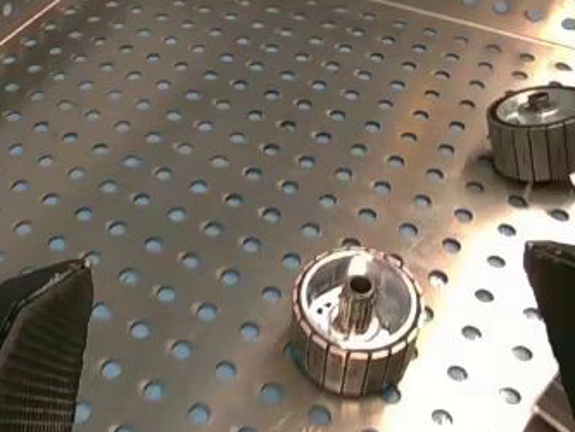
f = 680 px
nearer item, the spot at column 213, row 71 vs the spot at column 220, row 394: The spot at column 220, row 394
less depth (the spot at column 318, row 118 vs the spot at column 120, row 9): The spot at column 318, row 118
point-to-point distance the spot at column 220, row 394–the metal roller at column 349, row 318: 0.042 m
